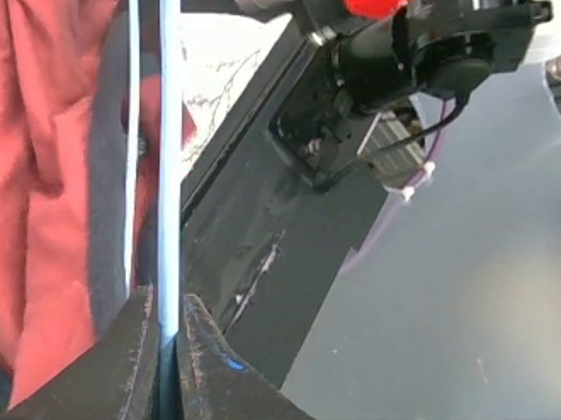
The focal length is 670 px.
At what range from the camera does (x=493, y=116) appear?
0.673m

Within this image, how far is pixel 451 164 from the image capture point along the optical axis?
0.610 metres

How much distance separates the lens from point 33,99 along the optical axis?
27.5 centimetres

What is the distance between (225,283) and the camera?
42.0cm

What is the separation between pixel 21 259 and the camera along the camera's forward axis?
25.5 centimetres

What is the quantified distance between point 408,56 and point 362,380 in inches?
8.83

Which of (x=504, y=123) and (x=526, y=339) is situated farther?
(x=504, y=123)

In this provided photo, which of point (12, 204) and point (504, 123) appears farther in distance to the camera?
point (504, 123)

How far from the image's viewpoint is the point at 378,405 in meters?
0.492

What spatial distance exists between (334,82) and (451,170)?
0.157 metres

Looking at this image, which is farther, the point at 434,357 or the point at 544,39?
the point at 434,357

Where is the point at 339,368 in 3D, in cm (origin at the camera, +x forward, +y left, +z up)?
(47.3, -3.9, -11.0)

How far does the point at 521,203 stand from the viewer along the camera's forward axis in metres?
0.675

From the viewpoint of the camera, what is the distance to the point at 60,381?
0.289 feet

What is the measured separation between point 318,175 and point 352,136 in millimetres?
51

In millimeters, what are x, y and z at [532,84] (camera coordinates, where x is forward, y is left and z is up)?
(733, -255, 128)

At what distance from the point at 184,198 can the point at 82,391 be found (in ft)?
1.086

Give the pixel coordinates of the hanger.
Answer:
(170, 67)
